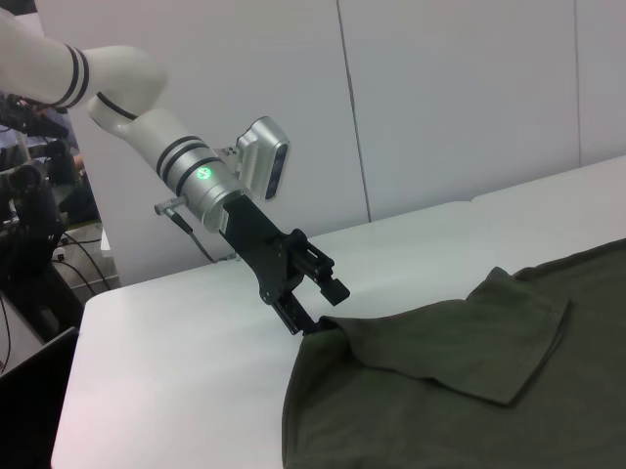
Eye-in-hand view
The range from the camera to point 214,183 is 22 inches.
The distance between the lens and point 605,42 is 38 inches.
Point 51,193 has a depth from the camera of 61 inches.
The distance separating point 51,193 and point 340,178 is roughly 38 inches.
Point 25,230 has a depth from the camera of 59 inches.
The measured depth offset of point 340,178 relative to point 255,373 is 14 inches.
